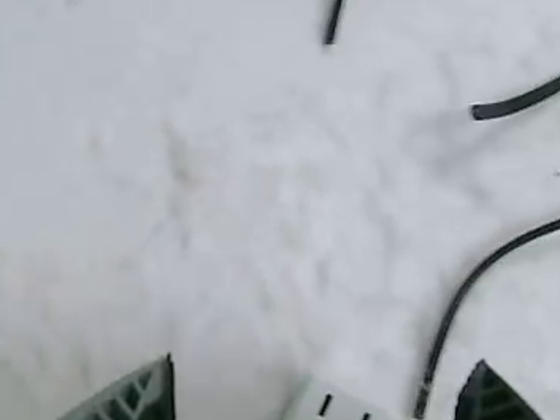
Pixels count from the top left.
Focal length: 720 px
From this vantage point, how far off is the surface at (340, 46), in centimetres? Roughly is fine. 24 cm
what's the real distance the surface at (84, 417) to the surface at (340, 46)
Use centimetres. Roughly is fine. 17 cm
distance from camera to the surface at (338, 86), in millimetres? 235 mm
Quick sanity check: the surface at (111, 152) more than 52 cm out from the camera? No
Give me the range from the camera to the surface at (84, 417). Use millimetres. 102 mm
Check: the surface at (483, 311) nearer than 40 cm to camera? Yes
